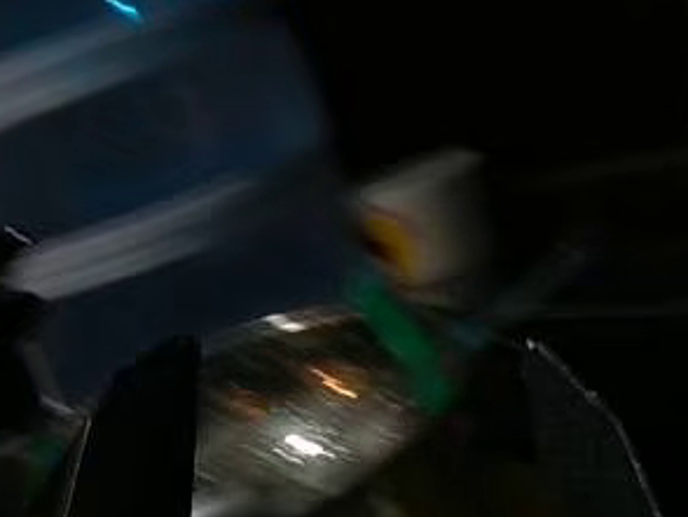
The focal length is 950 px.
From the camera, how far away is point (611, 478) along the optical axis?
86 millimetres

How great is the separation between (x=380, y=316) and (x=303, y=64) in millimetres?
304

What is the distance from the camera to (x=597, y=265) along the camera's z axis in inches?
21.16

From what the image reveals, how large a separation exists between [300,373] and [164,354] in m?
0.218

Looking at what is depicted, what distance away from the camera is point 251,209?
51.8cm

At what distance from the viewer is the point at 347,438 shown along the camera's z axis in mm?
292

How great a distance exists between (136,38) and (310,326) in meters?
0.243

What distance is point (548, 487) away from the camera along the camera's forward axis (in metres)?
0.100

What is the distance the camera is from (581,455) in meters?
0.093

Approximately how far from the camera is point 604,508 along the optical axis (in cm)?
8.7

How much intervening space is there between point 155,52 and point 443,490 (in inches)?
13.35

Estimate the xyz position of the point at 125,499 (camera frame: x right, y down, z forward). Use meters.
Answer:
(-0.018, 0.019, 0.077)

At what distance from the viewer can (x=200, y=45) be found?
509mm

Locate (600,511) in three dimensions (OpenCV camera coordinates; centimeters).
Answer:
(2.3, 2.3, 8.7)

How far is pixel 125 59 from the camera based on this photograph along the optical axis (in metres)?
0.492

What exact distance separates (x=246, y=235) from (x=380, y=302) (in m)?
0.216

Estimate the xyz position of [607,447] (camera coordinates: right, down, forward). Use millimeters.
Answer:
(23, 17, 87)

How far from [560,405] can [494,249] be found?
1.493 ft
